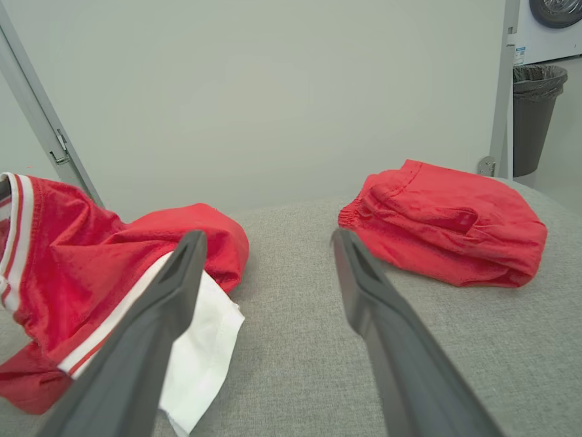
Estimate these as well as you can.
What's the additional depth of pixel 308,126 compared with pixel 83,250?
A) 10.0 inches B) 18.1 inches
Answer: B
From the camera, how far is pixel 308,91?
A) 25.8 inches B) 15.6 inches
Answer: A
Find the depth of pixel 151,46.
A) 15.0 inches B) 23.5 inches
Answer: B
Estimate the distance from the camera to pixel 372,192.
A) 6.9 inches B) 34.6 inches C) 20.2 inches D) 11.8 inches
Answer: D
How much distance separates the camera from pixel 64,330?
A) 4.0 inches B) 8.8 inches
Answer: B
In this photo, does pixel 264,404 lie less than 20 inches from the point the shot was taken from?
A) Yes B) No
Answer: A
Compute the norm of the vector from pixel 308,126 to pixel 151,46.
A) 13.8 inches B) 54.4 inches C) 6.9 inches D) 27.4 inches
Answer: A
